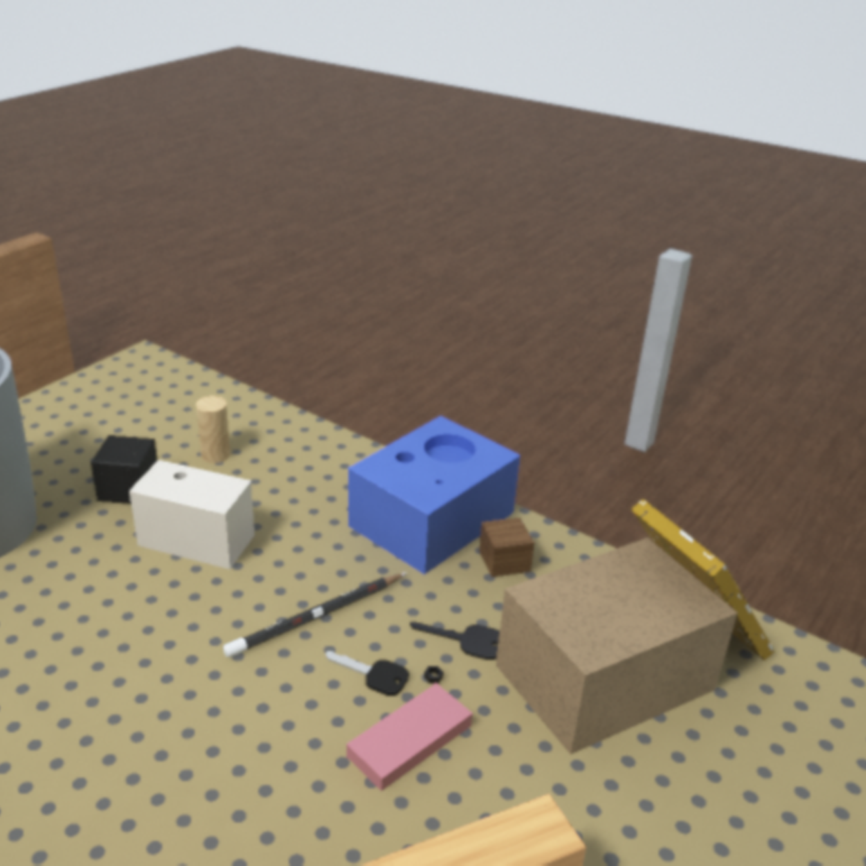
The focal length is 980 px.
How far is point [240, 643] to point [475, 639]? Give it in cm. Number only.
14
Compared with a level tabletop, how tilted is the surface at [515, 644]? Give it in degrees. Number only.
90
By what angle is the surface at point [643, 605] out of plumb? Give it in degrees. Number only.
90
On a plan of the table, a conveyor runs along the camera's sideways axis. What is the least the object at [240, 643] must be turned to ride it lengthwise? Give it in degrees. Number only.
37
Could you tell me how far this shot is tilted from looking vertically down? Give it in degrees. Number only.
57
